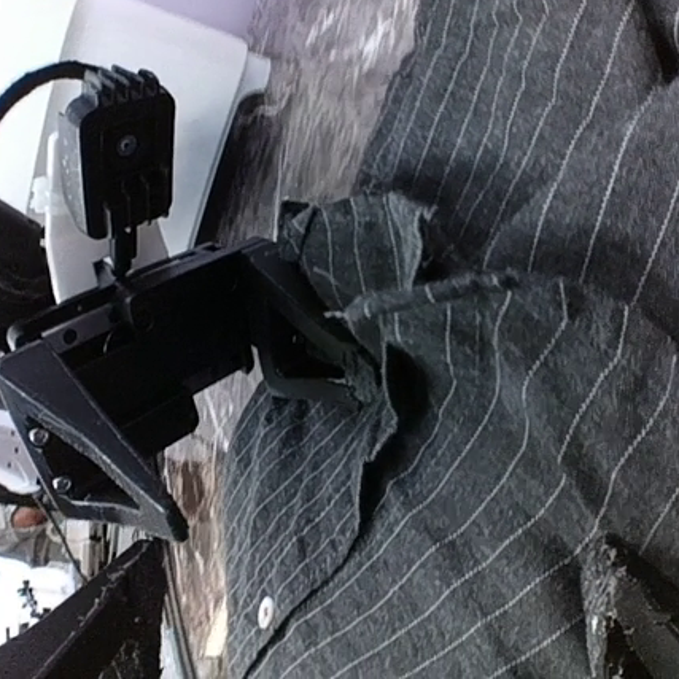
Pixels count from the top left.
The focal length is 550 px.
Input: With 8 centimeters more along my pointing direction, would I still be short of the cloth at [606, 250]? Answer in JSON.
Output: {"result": false}
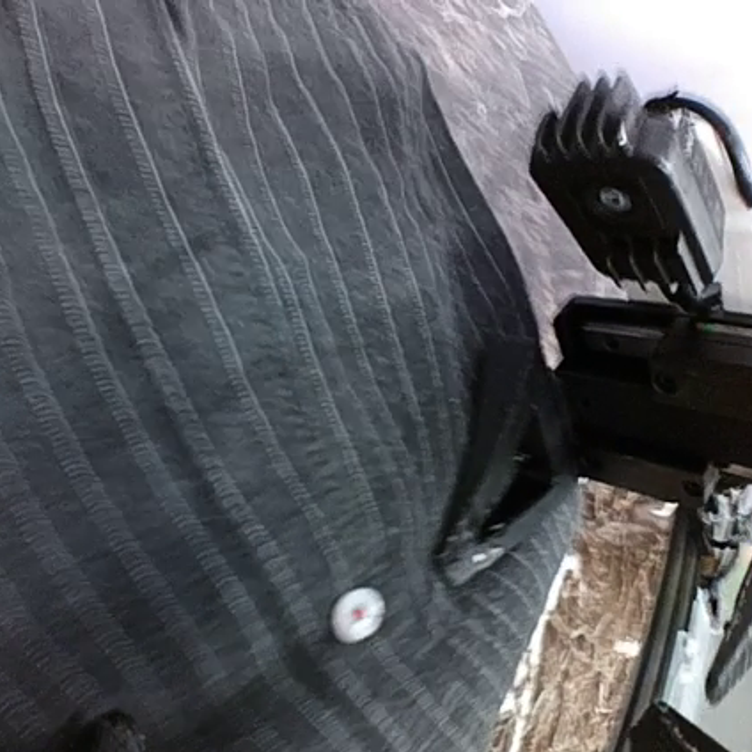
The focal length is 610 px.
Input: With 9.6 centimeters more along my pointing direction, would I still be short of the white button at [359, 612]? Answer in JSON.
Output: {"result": false}
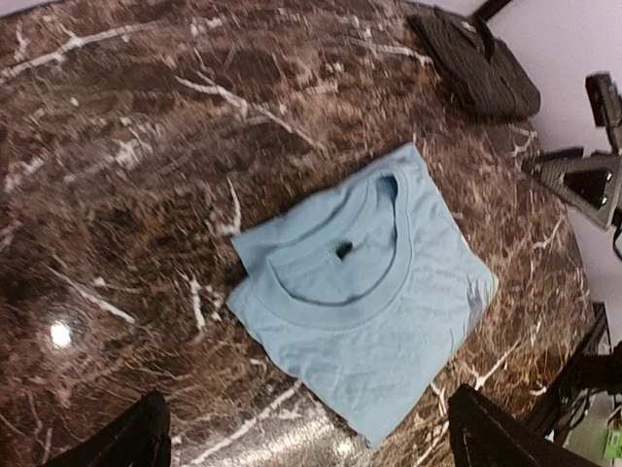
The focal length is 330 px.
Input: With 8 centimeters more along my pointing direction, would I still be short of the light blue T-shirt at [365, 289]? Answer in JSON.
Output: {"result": true}
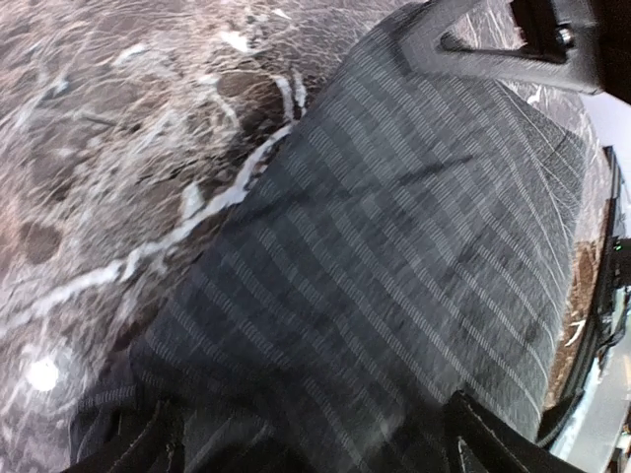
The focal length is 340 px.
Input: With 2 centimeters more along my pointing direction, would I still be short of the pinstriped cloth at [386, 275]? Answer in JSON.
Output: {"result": true}
